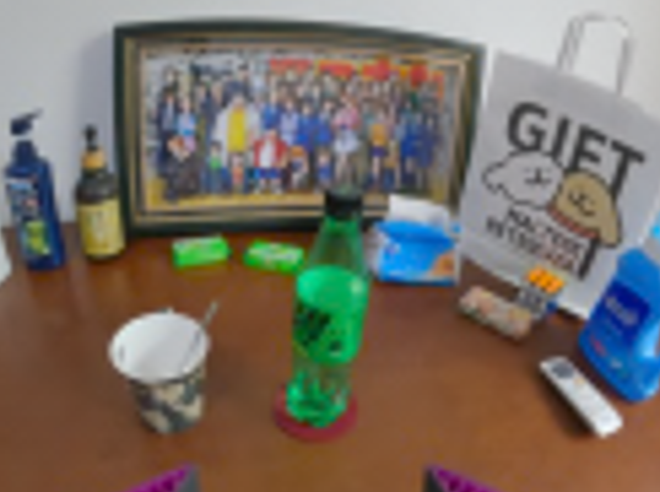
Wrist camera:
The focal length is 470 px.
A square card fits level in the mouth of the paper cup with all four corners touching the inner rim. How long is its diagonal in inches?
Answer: 3
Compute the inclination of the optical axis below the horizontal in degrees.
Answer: 30
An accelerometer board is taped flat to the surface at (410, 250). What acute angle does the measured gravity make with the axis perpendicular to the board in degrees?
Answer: 76
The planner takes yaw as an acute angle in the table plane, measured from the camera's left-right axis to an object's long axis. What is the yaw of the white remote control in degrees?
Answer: 71
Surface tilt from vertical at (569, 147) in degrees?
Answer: 2
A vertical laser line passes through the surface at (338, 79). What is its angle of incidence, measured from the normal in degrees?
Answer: 76
